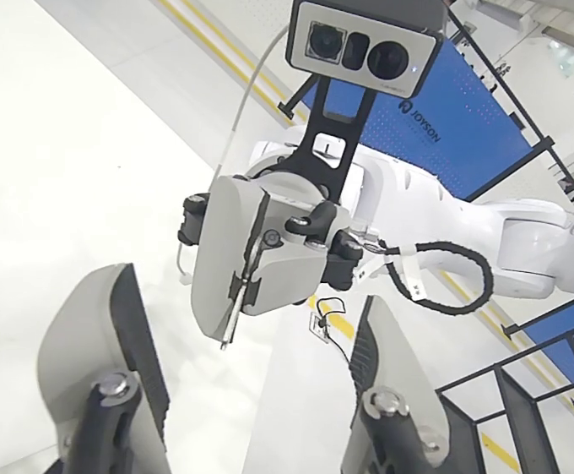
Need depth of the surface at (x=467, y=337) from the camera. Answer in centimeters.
314.9 centimeters
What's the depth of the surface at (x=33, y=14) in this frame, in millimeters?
535 millimeters
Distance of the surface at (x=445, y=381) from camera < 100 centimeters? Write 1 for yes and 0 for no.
0
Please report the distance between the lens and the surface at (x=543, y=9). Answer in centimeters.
609.6 centimeters
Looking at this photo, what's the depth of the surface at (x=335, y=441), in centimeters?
147.9 centimeters
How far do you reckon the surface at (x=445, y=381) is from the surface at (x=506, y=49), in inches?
215.1 inches
